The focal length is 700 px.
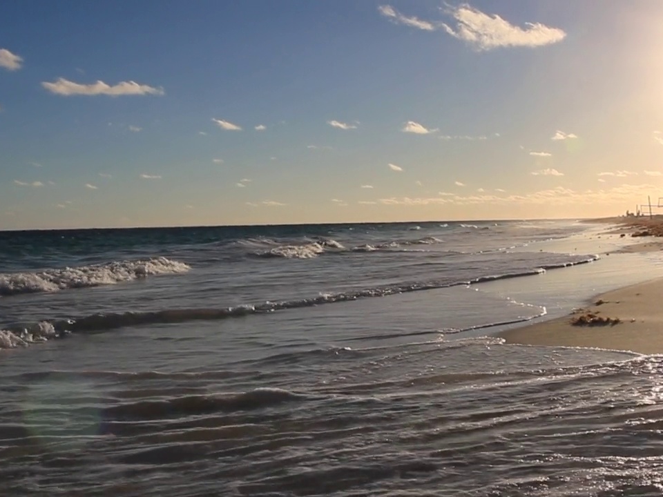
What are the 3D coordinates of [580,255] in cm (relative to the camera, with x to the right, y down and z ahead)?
(814, 24, 2260)

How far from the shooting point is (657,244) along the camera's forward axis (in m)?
24.2

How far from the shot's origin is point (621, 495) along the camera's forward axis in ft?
10.7

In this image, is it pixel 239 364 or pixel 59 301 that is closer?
pixel 239 364

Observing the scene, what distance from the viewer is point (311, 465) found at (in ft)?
13.1

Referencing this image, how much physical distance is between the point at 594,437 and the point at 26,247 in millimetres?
49564

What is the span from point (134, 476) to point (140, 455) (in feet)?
1.24

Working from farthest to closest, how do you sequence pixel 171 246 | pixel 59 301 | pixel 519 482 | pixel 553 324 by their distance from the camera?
pixel 171 246 > pixel 59 301 > pixel 553 324 > pixel 519 482

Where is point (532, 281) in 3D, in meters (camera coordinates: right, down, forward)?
(4.39, 0.72, 15.19)

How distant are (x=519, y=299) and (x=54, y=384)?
772cm

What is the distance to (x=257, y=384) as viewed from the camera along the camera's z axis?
20.9 ft

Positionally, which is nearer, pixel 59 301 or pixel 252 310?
pixel 252 310

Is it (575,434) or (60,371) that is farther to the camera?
(60,371)

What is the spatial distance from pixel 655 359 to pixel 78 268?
68.1ft

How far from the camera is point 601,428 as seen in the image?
4255 millimetres

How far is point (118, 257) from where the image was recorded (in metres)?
36.0

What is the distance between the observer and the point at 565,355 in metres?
6.65

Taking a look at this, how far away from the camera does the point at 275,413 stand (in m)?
5.28

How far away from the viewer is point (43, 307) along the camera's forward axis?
1425cm

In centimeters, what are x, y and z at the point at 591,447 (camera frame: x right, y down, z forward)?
(148, 113, 392)

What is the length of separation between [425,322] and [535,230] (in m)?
56.9

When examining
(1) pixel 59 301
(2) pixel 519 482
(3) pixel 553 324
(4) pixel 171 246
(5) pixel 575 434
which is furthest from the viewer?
(4) pixel 171 246

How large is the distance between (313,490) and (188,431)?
1586 mm
